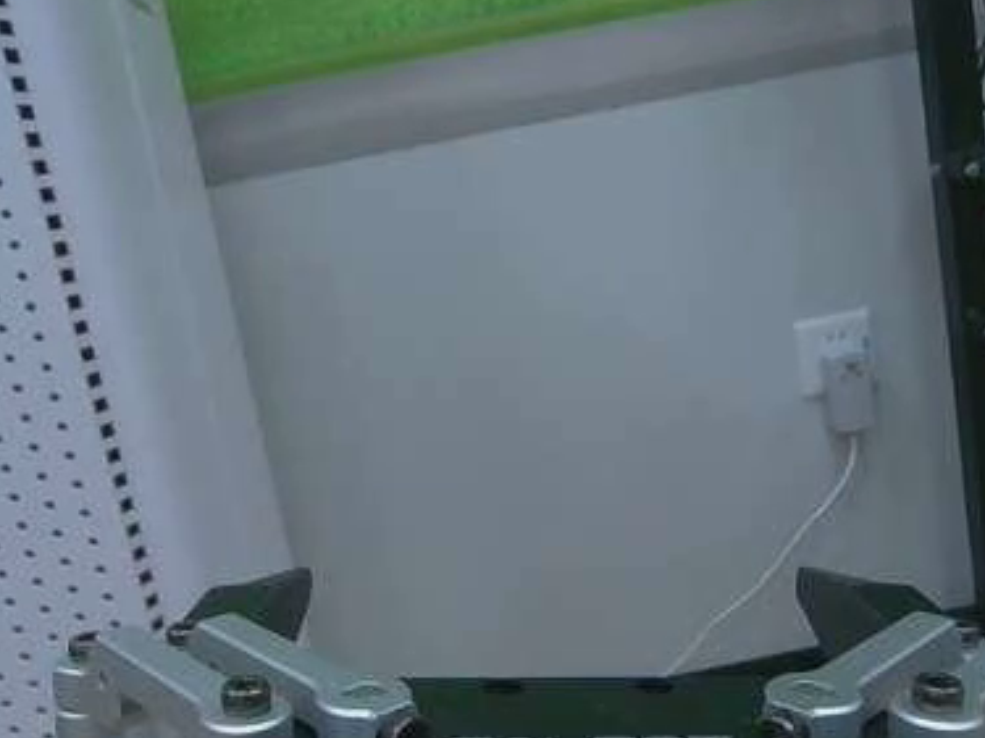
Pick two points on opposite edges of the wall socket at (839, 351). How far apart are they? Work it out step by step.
True span ≈ 7.5 cm
Edge pixels: (799, 356), (870, 348)
Span in the image = √((870 − 799)² + (356 − 348)²) = 71 px
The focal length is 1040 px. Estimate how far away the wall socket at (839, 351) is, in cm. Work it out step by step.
Distance = focal length × true span / span in the image = 1040 × 7.5 / 71 = 109.9 cm
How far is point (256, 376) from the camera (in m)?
1.075
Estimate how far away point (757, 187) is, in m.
1.081
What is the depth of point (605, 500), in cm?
112.8
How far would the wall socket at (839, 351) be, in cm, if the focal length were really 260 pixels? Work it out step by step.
Distance = focal length × true span / span in the image = 260 × 7.5 / 71 = 27.5 cm
